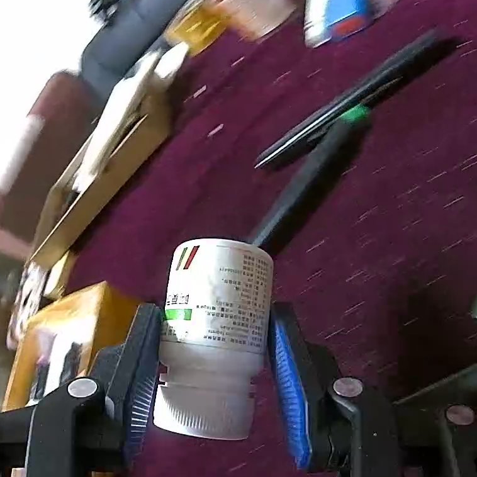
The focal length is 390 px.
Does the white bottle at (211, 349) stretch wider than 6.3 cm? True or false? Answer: False
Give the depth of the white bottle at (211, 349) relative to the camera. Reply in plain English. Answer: I'd estimate 9.8 cm.
